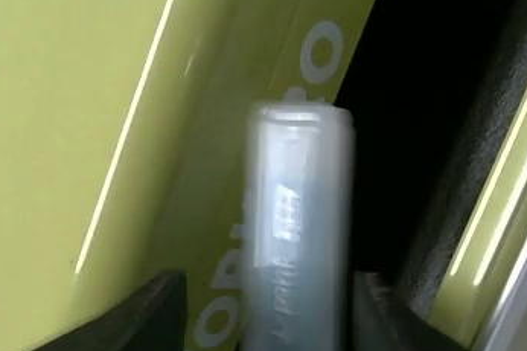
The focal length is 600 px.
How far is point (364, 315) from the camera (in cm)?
12.2
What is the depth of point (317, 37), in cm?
16.4
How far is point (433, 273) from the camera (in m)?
0.215
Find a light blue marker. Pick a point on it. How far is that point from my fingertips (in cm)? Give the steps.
Where the fingertips would meet: at (267, 285), depth: about 14.9 cm
Light blue marker: at (302, 144), depth: about 14.0 cm
Forward = object depth - fingertip depth = 14.0 - 14.9 = -0.9 cm
Right of the fingertips: about 0.9 cm
Down from the fingertips: about -3.4 cm
Straight-line distance = sqrt(forward^2 + right^2 + down^2) = sqrt((-0.9)^2 + 0.9^2 + (-3.4)^2) = 3.6 cm
